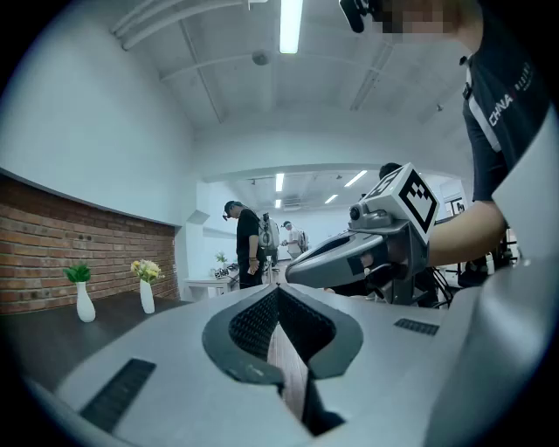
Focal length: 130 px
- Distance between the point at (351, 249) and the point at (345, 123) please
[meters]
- 2.569 m
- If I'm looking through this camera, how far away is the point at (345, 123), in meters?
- 1.763 m
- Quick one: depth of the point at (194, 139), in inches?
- 69.6 in
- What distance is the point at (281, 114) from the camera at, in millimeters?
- 1818 mm
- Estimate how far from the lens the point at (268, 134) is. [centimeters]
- 176.4 cm
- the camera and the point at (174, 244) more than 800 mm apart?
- yes
